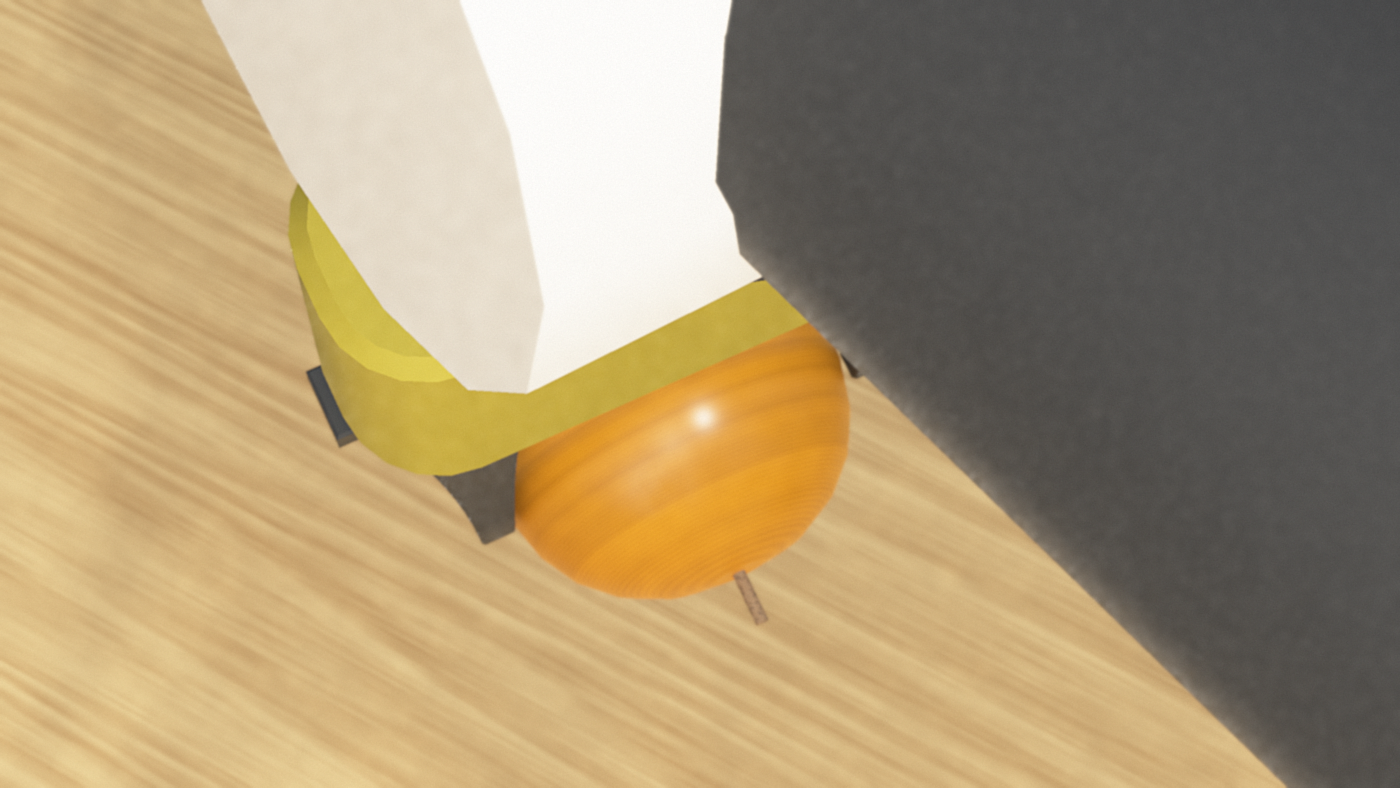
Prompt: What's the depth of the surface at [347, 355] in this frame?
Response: 51.4 centimetres.

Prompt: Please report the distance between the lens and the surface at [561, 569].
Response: 69.7 centimetres.

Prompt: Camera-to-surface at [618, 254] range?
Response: 37.1 centimetres.

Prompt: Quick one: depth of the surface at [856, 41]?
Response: 34.9 centimetres.

